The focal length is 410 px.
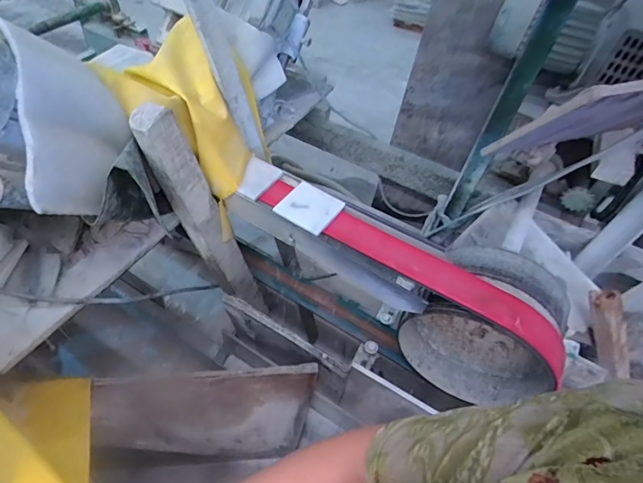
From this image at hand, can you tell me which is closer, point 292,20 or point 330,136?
point 292,20

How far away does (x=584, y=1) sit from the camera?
1.00 meters

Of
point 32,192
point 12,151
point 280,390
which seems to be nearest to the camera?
point 32,192

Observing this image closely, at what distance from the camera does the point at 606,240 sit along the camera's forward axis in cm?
112.8

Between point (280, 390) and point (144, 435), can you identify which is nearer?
point (280, 390)

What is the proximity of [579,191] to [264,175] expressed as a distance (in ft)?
2.88

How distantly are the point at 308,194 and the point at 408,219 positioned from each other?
1.05 m

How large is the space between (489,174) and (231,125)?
0.85 m

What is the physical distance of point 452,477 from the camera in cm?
26.0

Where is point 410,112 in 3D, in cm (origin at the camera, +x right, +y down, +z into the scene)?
(31.3, -45.9, 148.9)

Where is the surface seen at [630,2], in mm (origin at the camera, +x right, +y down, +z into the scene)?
(677, -528, 969)

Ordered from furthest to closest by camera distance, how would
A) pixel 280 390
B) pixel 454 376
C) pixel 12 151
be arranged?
pixel 454 376 > pixel 280 390 > pixel 12 151

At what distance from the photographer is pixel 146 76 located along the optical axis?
0.74 metres

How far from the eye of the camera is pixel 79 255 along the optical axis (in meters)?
0.71

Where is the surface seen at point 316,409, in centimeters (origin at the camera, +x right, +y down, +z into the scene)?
(-1.6, 45.4, 110.8)

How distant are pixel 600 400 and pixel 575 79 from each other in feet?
3.98

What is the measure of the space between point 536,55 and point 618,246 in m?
0.53

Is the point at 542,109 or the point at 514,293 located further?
the point at 542,109

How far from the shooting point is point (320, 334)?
1.41 meters

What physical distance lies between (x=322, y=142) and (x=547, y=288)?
0.93 meters

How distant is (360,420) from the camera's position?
40.24 inches

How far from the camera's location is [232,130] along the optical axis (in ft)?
2.53

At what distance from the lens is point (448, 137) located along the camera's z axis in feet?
5.04
